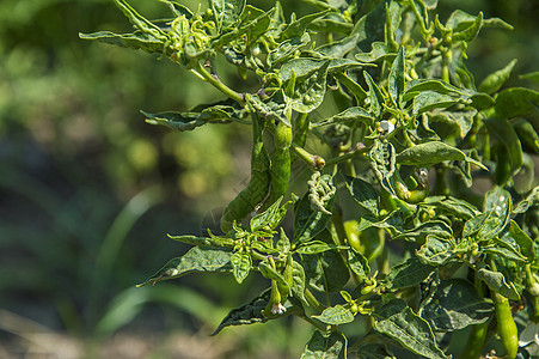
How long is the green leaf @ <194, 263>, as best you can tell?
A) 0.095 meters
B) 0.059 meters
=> B)
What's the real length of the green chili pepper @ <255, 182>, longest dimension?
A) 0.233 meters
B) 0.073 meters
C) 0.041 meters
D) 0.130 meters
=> B)
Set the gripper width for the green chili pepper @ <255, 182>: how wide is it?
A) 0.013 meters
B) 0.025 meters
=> A)
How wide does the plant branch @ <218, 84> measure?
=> 0.005 meters
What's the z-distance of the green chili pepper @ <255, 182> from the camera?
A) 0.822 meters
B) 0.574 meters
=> B)
